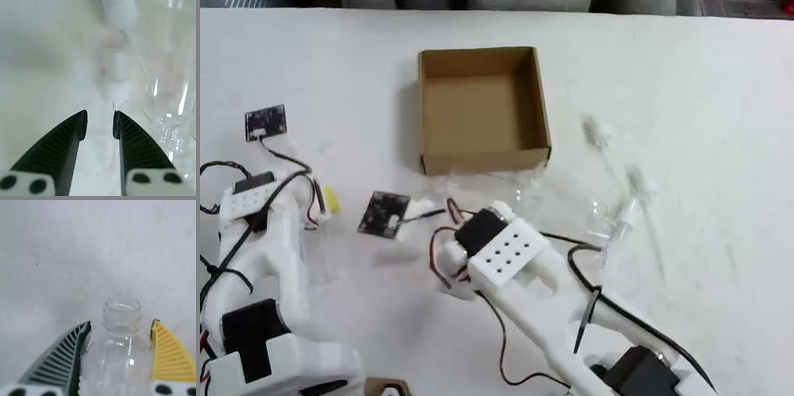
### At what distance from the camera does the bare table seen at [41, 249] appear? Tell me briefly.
Around 0.144 m.

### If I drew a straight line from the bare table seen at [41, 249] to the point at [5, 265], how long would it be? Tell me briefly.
Close to 0.031 m.

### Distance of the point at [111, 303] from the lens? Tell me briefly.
Roughly 0.141 m.

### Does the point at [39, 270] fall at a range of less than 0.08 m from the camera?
No

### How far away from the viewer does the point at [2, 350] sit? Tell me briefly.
Approximately 0.154 m.

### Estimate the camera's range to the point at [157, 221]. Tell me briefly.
Somewhere near 0.136 m.

